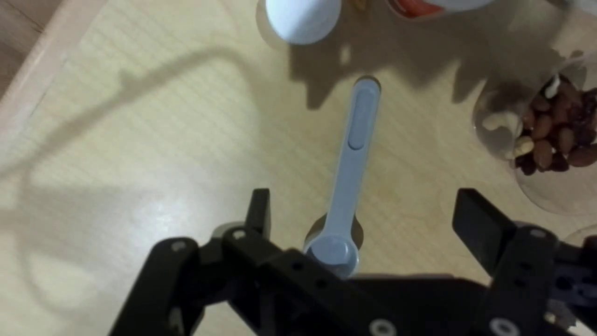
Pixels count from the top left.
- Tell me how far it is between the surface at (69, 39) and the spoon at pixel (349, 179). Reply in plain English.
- The estimated distance from the spoon at pixel (349, 179) to the surface at (69, 39) is 7.6in.
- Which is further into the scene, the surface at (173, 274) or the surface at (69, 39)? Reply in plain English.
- Between the surface at (173, 274) and the surface at (69, 39), the one lying at greater depth is the surface at (69, 39).
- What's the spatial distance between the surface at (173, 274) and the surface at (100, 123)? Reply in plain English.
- A string stretched from the surface at (173, 274) to the surface at (100, 123) would measure 6.6in.
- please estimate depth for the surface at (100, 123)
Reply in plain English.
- Relative to the camera, the surface at (100, 123) sits at a depth of 8.7in.
